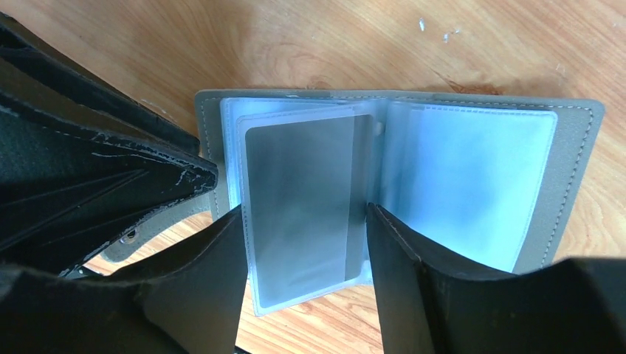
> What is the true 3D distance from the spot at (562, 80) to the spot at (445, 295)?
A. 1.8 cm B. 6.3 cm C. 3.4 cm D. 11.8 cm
D. 11.8 cm
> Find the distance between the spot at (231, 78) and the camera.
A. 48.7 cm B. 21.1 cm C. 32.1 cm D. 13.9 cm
D. 13.9 cm
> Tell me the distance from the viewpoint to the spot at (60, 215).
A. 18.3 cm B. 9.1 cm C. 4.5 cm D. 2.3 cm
B. 9.1 cm
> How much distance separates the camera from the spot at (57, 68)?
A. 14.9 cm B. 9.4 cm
B. 9.4 cm
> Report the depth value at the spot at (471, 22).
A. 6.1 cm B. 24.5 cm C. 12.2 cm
C. 12.2 cm
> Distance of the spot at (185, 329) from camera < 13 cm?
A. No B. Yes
B. Yes
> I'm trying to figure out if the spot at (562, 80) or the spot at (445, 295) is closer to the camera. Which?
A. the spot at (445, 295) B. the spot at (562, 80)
A. the spot at (445, 295)
